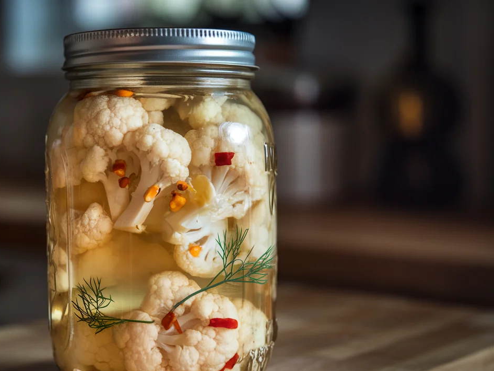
* **depth of the glass mason jar (cm):** 52.5
* **depth at the metal jar lid (cm):** 52.8
* **the green dill frond at 237,264 distance from viewpoint (cm):** 54.0
* **point-to-point distance the metal jar lid at 160,47–the glass mason jar at 160,219 (cm):** 7.6
* **the cauliflower floret at 176,346 depth value (cm):** 52.7
* **distance between the cauliflower floret at 176,346 and the green dill frond at 237,264 (cm):** 4.7
* **camera-to-spot at 93,68 distance (cm):** 54.5
